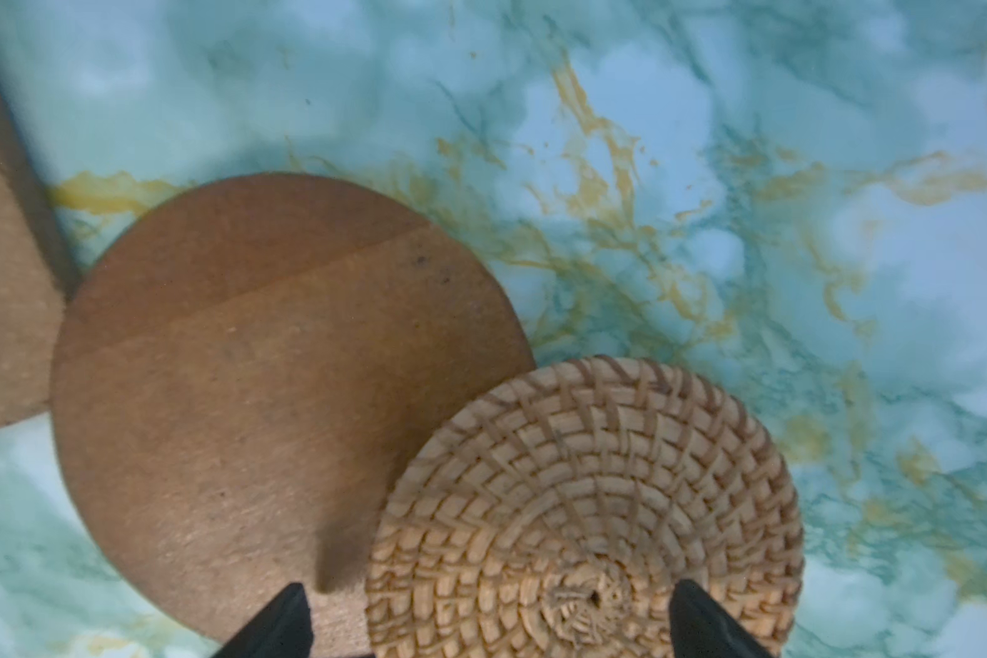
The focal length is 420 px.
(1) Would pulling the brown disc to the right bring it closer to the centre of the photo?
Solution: yes
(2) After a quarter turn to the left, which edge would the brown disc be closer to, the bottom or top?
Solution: bottom
